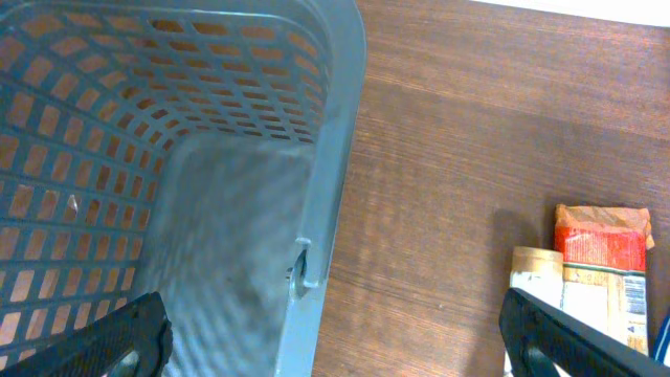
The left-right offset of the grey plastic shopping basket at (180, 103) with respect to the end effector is one hundred sixty-seven millimetres left.
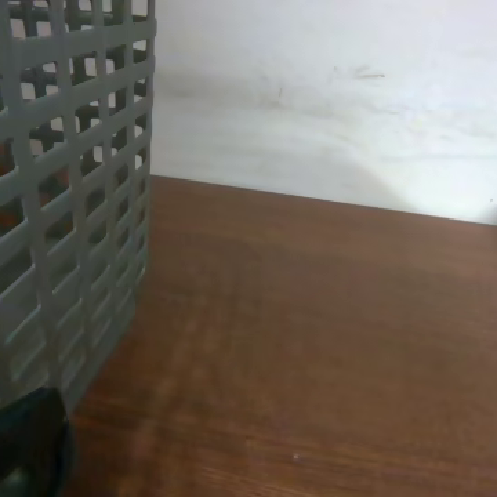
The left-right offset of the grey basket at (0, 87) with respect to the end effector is ninety-nine millimetres left.
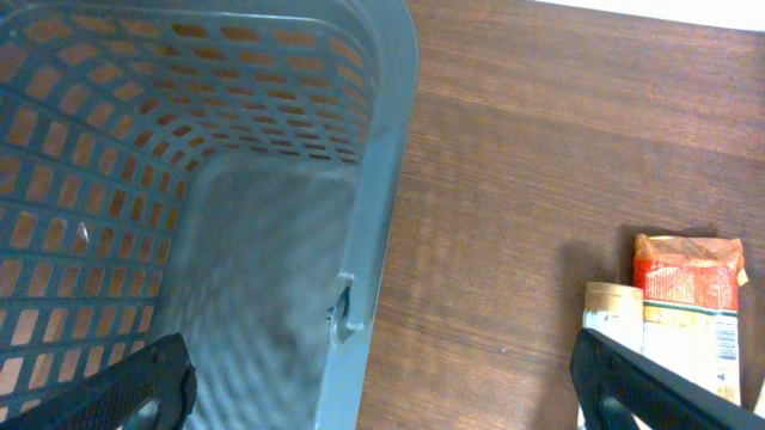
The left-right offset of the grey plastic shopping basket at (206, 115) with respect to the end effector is one hundred sixty-four millimetres left.
